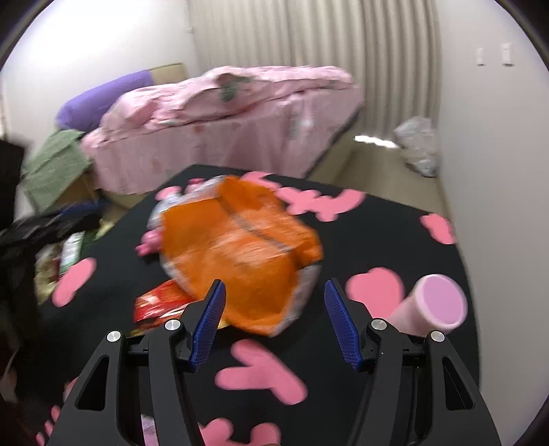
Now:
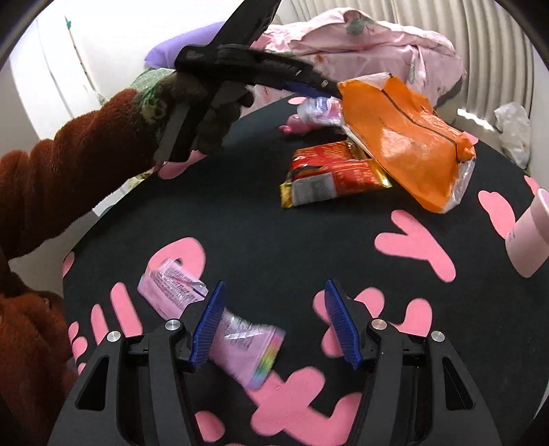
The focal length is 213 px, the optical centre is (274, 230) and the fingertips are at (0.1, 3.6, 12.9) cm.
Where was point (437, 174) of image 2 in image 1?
[266, 294]
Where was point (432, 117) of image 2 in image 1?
[273, 216]
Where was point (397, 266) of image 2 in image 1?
[240, 399]
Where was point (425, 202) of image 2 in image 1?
[255, 330]
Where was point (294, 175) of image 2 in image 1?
[138, 326]
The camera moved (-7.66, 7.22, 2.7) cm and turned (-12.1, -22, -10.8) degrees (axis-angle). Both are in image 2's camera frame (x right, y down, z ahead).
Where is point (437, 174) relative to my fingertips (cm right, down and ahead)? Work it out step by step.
In image 1: (266, 294)
Lens distortion: too large to triangulate
Estimated depth: about 12.4 cm
Right of the camera: about 12.5 cm
Down from the camera: about -4.3 cm
From the fingertips = (right, down, depth) - fingertips = (12.5, -4.3, 12.4) - (0.1, 3.6, 12.9) = (12.4, -7.9, -0.5) cm
Between the fingers? no
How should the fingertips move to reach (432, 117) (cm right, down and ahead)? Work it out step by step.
In image 1: (273, 216)
Lens distortion: too large to triangulate
Estimated depth: about 14.5 cm
Right of the camera: about 15.7 cm
Down from the camera: about -11.2 cm
From the fingertips = (right, down, depth) - fingertips = (15.7, -11.2, 14.5) - (0.1, 3.6, 12.9) = (15.6, -14.8, 1.6) cm
Between the fingers? no
